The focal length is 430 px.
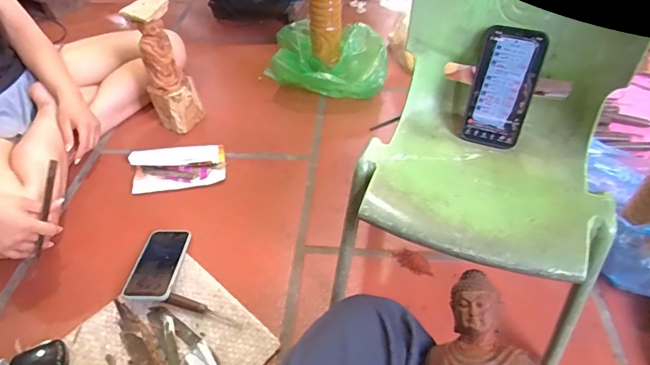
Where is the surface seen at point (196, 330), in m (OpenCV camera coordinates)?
(-0.209, 0.240, 0.698)

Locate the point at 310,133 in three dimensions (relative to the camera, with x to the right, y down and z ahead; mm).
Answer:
(-34, -115, 1001)

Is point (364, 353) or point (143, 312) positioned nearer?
point (364, 353)

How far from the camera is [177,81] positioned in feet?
3.096

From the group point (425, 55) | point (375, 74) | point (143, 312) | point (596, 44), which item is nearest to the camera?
point (596, 44)

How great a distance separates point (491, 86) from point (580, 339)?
415 millimetres

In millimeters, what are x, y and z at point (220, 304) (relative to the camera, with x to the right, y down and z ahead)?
(-175, 205, 721)

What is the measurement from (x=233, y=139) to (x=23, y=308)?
20.22 inches

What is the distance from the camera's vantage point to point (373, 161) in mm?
578

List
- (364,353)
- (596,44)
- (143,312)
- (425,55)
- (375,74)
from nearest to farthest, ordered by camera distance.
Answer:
(364,353) → (596,44) → (425,55) → (143,312) → (375,74)

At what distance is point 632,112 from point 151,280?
3.463 feet

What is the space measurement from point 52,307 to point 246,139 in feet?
1.645

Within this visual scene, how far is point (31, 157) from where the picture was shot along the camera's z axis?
80.2 cm

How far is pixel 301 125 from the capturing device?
1023mm

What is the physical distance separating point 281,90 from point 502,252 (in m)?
0.766

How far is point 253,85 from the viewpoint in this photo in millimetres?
1134

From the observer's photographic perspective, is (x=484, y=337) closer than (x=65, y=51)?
Yes

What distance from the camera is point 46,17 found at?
1379 millimetres

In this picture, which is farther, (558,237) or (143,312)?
(143,312)

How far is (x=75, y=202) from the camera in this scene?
88.4cm

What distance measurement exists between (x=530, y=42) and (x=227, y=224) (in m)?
0.612

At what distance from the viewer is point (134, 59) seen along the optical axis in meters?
1.052

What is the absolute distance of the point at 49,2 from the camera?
1392mm
